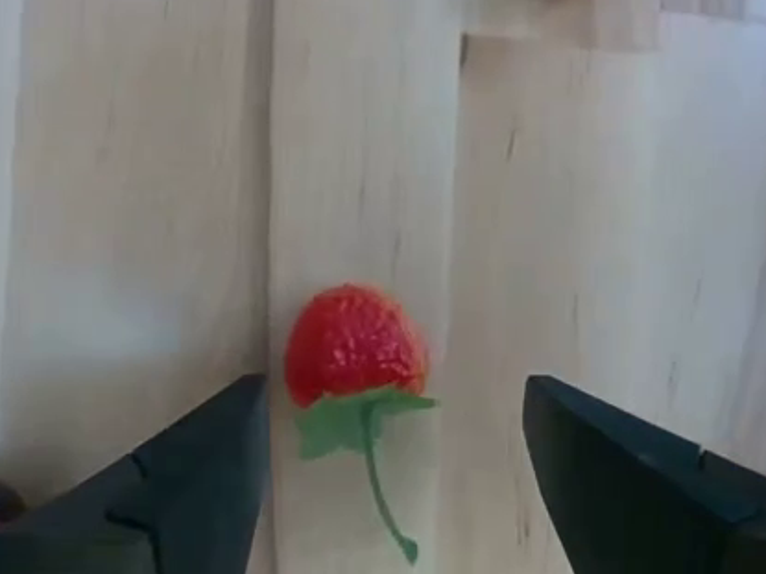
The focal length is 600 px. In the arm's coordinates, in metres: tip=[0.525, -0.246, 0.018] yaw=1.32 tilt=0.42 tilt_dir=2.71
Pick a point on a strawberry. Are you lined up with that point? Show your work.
Strawberry: at (357, 346)
Going straight down, the gripper lands at: (410, 396)
Gap right in the picture ≈ -0.010 m
Gap up in the picture ≈ 0.010 m
Picture right, in the arm's axes = (cos(yaw), sin(yaw)) = (cos(1.32), sin(1.32)) = (0.248, 0.969)
Picture up, in the arm's axes = (-sin(yaw), cos(yaw)) = (-0.969, 0.248)
Move = gap right × picture right + gap up × picture up = -0.010 × (0.248, 0.969) + 0.010 × (-0.969, 0.248) = (-0.012, -0.007) m
Target = tip + move = (0.525, -0.246) + (-0.012, -0.007) = (0.513, -0.253) m
Length of the move = √((-0.012)² + (-0.007)²) = 0.014 m
Lined up (within 0.02 m)? 0.014 < 0.02, so yes
